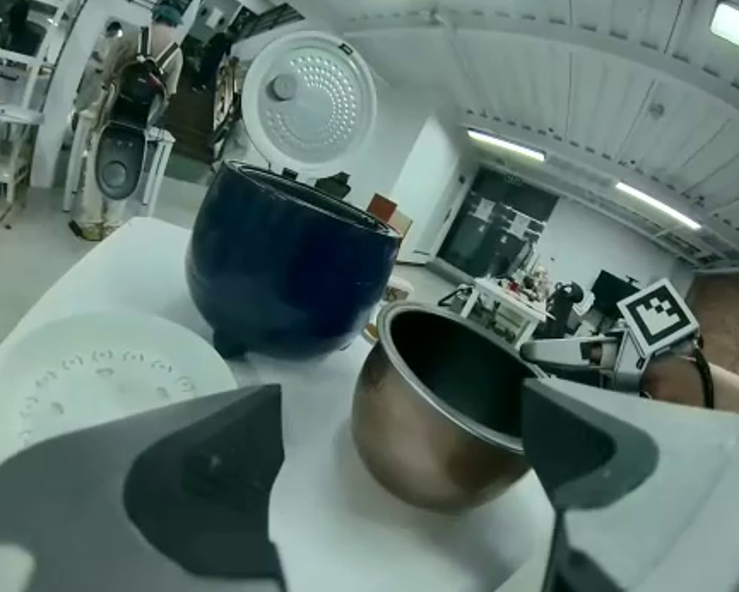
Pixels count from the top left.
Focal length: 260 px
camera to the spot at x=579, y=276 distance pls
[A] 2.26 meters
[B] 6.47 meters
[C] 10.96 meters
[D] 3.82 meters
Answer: D
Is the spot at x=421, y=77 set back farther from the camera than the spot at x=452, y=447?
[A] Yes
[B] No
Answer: A
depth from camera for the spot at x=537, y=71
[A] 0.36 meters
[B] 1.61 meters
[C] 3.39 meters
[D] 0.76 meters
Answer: B
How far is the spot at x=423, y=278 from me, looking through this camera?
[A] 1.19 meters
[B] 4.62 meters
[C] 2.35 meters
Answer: B
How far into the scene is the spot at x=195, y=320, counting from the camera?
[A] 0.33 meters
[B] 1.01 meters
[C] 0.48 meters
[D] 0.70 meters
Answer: A
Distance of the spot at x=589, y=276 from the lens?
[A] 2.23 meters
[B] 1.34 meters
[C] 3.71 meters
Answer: C
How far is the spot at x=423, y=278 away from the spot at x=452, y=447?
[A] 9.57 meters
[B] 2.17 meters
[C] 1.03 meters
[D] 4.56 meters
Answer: D
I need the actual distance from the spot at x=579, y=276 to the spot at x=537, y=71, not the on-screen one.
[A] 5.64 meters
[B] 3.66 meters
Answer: B
